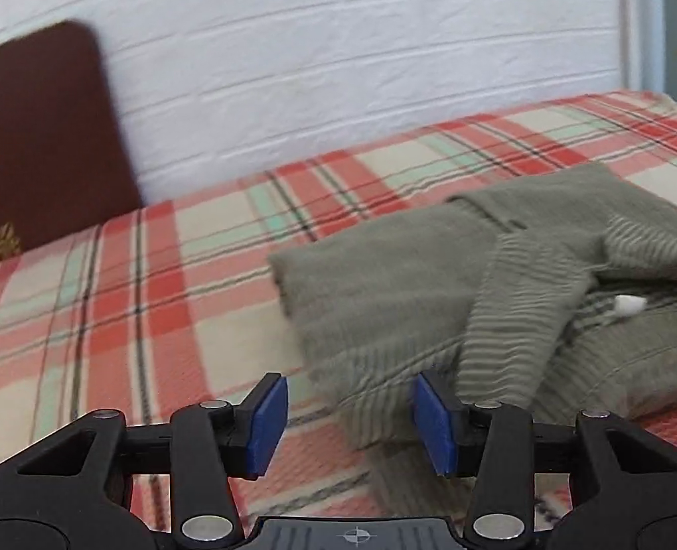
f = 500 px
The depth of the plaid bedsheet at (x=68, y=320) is 372 millimetres.
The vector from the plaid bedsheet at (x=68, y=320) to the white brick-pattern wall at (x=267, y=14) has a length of 405 millimetres.
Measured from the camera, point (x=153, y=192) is 580 millimetres away.
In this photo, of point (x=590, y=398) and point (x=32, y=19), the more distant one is point (x=32, y=19).
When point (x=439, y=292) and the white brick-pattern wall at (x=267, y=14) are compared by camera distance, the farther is the white brick-pattern wall at (x=267, y=14).
